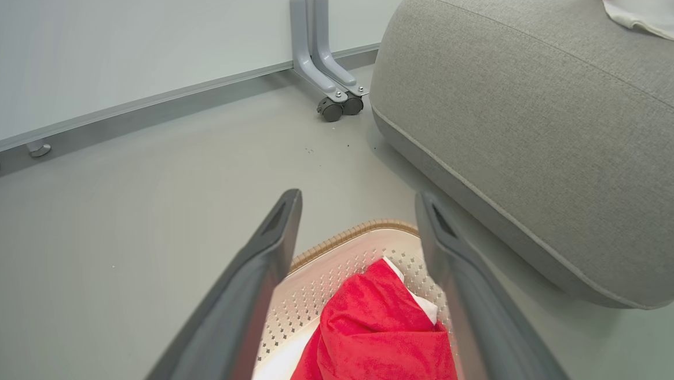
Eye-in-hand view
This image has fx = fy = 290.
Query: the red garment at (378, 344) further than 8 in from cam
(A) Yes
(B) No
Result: (A)
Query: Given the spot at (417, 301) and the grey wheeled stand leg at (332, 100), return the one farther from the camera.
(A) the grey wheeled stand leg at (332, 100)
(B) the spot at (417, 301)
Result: (A)
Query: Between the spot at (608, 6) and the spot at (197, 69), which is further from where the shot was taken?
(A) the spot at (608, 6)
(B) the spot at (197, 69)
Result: (B)
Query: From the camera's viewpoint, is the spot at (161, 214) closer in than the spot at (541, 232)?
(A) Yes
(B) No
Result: (B)
